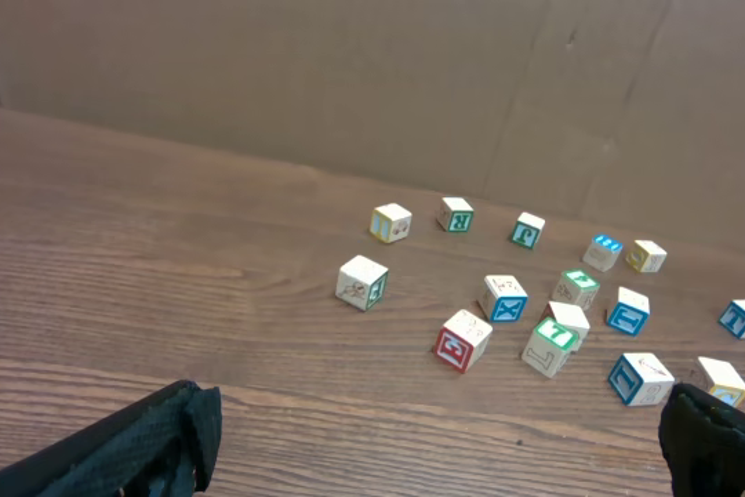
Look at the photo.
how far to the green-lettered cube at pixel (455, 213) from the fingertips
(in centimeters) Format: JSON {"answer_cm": 42.6}
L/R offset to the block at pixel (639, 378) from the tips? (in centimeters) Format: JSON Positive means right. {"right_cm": 16.3}
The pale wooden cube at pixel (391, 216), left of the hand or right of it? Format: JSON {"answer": "left"}
